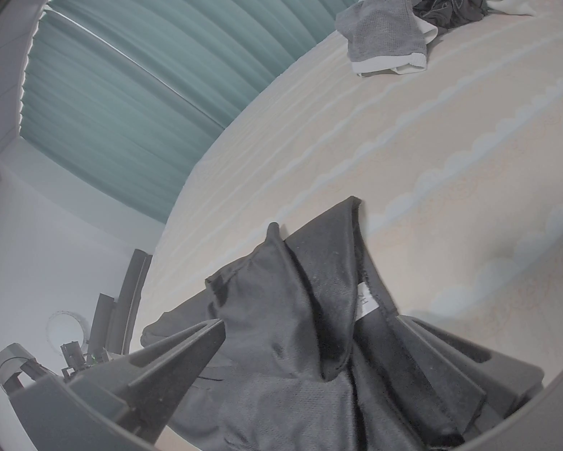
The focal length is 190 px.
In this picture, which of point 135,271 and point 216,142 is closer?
point 216,142

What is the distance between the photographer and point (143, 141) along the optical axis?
1.489 meters

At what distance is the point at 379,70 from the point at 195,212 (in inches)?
22.85

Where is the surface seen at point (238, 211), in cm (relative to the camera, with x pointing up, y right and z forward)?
(2.5, -7.3, 31.9)

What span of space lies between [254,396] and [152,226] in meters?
2.722

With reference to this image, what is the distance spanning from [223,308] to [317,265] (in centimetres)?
13.8

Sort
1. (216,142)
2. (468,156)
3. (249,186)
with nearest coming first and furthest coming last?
(468,156) < (249,186) < (216,142)

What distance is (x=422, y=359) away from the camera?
5.3 cm

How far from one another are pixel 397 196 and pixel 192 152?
190.1 centimetres

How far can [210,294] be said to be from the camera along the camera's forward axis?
231mm

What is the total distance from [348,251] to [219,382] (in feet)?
0.615

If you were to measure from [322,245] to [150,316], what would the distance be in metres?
0.691

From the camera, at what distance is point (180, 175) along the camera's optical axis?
6.004 feet

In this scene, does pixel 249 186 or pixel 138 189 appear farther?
pixel 138 189

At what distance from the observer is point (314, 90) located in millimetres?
354

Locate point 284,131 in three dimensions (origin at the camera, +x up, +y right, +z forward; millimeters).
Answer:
(182, 2, 344)

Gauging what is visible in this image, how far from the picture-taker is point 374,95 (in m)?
0.198

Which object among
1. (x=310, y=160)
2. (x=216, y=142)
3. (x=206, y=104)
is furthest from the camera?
(x=206, y=104)

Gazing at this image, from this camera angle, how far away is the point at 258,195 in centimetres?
29.0

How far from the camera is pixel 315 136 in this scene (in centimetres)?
25.0

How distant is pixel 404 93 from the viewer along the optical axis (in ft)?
0.527

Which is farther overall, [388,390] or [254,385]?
[254,385]

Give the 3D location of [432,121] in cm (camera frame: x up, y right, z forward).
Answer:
(9.6, 13.3, 12.2)
